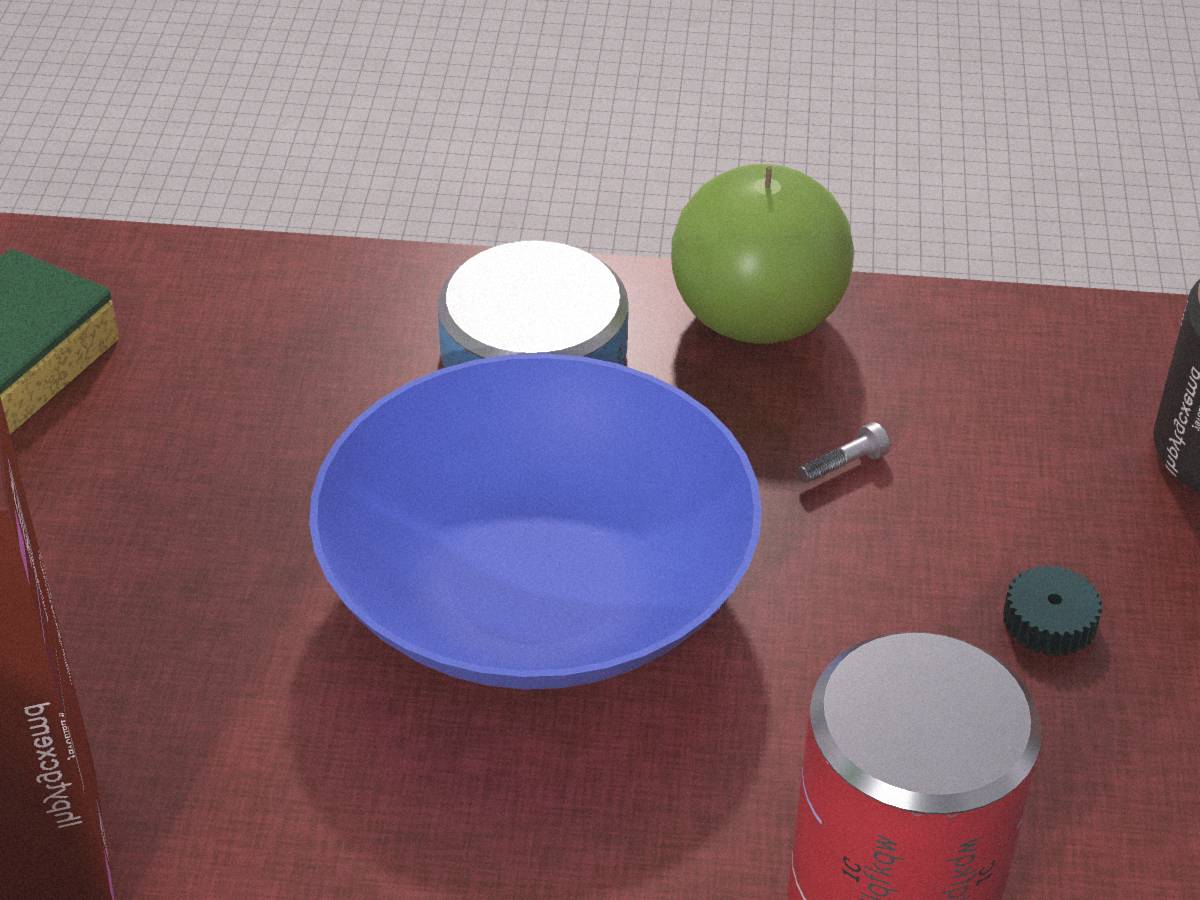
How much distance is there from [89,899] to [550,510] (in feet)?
0.84

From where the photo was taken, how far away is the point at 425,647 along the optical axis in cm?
81.7

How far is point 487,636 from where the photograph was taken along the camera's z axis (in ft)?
2.75

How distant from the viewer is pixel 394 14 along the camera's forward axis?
9.081 feet

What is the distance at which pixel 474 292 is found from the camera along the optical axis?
3.088ft

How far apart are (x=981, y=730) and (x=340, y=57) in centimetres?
215.5

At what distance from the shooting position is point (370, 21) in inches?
108.48

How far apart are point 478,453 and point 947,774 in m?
0.30

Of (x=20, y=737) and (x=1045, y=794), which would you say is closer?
(x=20, y=737)

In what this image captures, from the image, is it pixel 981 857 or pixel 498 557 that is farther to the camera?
pixel 498 557

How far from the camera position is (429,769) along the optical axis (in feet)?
2.61

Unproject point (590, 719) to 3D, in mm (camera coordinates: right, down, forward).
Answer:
(-4, 104, 813)

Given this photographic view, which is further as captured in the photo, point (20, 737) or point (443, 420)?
point (443, 420)

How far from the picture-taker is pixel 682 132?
2.58m

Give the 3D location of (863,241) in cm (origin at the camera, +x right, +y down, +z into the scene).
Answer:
(30.3, -24.0, 243.4)

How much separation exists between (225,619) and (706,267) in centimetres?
25.9

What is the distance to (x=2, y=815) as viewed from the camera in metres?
0.69
